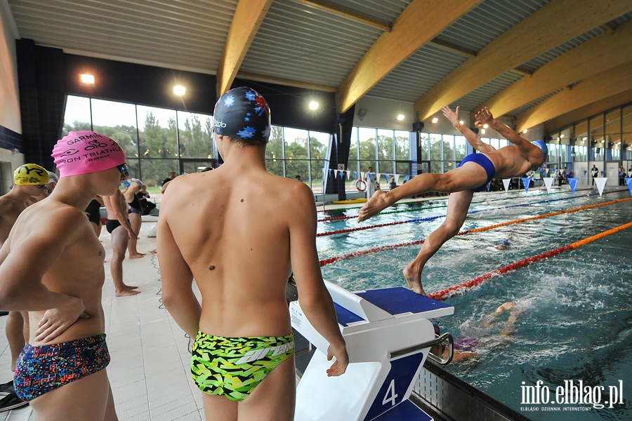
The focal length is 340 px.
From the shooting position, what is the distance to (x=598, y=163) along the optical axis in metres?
23.1

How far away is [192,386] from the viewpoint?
2.11 metres

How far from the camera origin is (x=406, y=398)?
5.18 ft

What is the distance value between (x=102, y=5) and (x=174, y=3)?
67.7 inches

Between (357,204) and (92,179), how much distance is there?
13.7m

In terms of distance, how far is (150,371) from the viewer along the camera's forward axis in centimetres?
231

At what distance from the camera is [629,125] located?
71.6 ft

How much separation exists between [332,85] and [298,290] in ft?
48.4

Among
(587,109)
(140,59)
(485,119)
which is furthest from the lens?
(587,109)

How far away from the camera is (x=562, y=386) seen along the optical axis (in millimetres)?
1975

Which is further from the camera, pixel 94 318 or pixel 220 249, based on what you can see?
pixel 94 318

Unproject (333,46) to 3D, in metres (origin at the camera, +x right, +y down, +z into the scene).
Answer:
(0.61, -5.83, 11.95)

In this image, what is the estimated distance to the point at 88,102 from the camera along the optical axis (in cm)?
1049

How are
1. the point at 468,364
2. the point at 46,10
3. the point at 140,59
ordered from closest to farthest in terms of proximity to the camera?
the point at 468,364 → the point at 46,10 → the point at 140,59

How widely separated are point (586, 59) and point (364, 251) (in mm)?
15102

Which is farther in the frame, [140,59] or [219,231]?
[140,59]

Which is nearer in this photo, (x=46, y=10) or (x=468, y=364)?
(x=468, y=364)

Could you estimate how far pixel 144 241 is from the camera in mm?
7777

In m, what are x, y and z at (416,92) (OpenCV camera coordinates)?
(5.10, -5.99, 17.03)

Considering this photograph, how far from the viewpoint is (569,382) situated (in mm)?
2027

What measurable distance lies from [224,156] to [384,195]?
163 cm

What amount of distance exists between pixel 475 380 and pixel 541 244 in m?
4.79

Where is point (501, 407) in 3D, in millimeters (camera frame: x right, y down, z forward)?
(777, 827, 1411)
